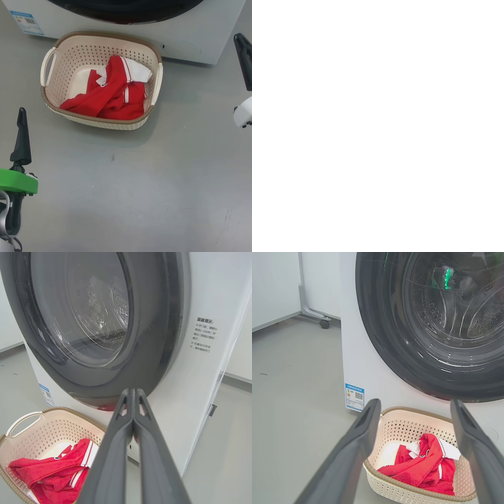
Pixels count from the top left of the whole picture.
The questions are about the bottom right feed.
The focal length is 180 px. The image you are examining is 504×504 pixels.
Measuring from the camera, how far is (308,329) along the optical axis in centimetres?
105.5

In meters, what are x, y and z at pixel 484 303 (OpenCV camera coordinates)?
(0.236, -0.168, 0.356)

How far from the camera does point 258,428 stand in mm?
521

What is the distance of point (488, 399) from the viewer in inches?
14.71

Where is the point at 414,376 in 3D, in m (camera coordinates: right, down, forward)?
(0.096, -0.003, 0.453)

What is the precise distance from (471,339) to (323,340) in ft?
2.537

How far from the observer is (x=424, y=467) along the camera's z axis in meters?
0.395

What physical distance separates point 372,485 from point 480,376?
353 mm

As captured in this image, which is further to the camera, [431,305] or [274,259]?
[274,259]

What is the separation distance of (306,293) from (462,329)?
1079mm

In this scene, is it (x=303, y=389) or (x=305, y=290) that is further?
(x=305, y=290)

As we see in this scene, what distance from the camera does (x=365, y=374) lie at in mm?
546

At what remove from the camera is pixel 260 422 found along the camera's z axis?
0.538 meters

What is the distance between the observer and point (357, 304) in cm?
43.4

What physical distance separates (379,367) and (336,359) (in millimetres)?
398

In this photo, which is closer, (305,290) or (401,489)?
(401,489)

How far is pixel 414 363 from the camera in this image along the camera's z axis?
439 mm
